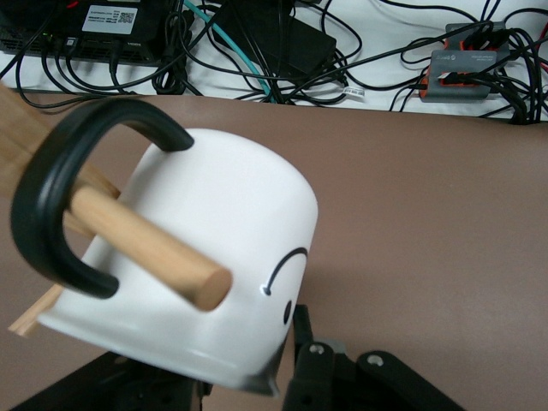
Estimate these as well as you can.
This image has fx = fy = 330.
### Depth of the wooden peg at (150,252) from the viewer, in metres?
0.079 metres

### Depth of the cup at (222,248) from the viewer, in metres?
0.108 metres

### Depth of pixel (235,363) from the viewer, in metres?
0.106 metres

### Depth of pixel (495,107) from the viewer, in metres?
0.495 metres

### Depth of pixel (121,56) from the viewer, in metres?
0.495 metres

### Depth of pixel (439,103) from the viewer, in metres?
0.499 metres

